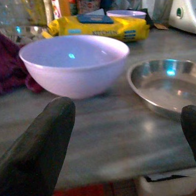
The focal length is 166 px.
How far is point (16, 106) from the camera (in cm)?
21.7
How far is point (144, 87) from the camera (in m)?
0.253
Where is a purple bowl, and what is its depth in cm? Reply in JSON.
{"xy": [74, 63], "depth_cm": 27.2}
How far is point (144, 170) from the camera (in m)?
0.154
